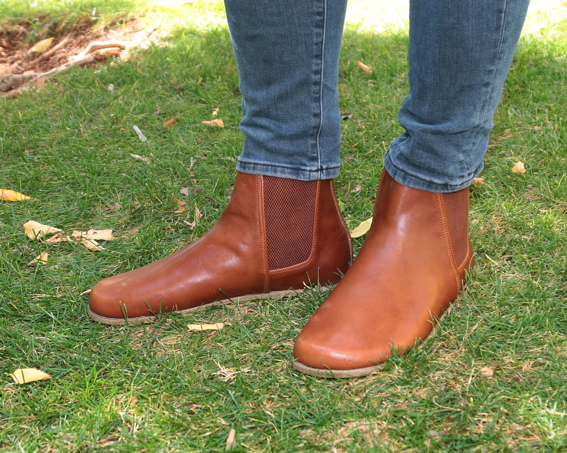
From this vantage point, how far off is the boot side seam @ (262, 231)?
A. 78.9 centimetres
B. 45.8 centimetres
A. 78.9 centimetres

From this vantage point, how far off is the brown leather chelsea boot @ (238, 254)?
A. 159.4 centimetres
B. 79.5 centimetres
B. 79.5 centimetres

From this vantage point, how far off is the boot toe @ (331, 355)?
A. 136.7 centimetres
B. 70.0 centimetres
B. 70.0 centimetres

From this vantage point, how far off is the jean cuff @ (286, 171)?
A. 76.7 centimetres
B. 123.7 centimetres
A. 76.7 centimetres

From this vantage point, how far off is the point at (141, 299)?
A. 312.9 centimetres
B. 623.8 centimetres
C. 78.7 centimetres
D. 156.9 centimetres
C. 78.7 centimetres

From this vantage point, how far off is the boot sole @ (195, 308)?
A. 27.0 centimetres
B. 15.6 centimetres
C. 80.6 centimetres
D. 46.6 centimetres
C. 80.6 centimetres

